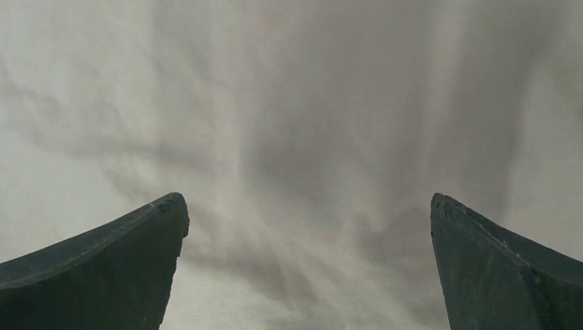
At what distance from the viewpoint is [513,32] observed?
137 mm

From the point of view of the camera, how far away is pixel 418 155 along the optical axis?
0.159 meters

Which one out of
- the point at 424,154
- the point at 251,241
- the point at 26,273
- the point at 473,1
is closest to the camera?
the point at 26,273

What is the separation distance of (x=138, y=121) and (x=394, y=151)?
0.382 ft

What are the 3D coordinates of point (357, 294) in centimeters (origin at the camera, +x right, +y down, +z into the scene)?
(3.1, 6.0, 18.5)

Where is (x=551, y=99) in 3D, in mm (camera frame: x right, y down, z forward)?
(96, -24, 140)

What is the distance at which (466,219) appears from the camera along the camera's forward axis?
0.109 metres

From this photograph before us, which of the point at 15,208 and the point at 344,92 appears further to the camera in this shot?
the point at 15,208

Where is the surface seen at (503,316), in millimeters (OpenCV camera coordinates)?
(45, 32, 83)

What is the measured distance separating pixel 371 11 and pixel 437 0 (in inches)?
0.95

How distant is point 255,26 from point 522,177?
12.2 cm

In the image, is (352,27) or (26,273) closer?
(26,273)

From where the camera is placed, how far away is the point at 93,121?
196 mm

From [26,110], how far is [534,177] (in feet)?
0.766

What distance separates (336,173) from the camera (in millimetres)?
171

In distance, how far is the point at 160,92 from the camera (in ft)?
0.597

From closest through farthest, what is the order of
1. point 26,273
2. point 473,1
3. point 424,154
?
point 26,273 → point 473,1 → point 424,154

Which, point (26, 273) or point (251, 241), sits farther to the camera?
point (251, 241)

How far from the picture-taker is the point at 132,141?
0.635 feet

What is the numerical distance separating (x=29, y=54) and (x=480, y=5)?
199 millimetres

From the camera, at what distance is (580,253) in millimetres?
152

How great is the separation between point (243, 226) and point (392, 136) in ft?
0.265

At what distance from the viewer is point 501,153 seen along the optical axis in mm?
150
